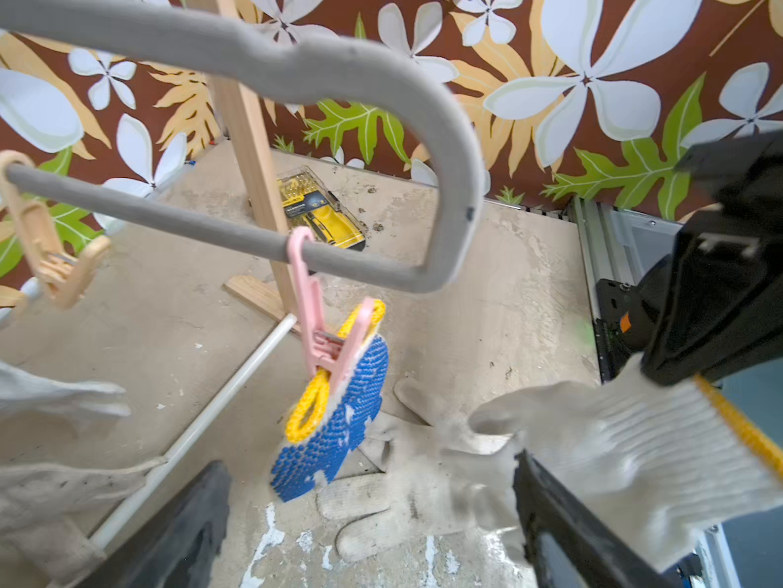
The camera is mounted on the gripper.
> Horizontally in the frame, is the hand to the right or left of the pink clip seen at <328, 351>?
Right.
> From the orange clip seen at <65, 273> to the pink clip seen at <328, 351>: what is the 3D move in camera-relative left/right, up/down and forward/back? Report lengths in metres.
Right by 0.130 meters; down by 0.032 meters; back by 0.018 meters.
